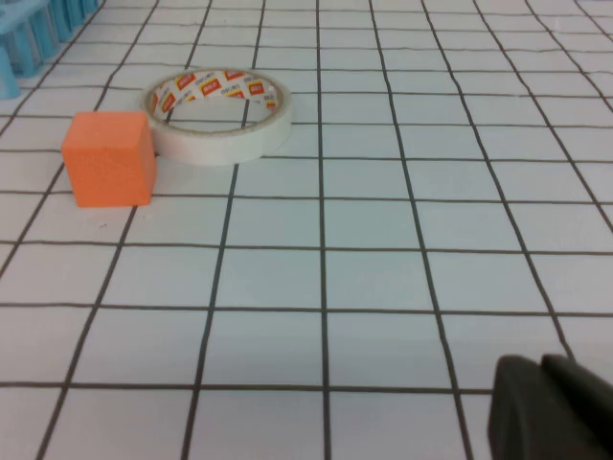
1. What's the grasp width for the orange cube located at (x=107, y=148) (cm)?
4.3
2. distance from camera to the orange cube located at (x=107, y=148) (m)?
0.263
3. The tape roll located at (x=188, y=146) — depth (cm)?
30.5
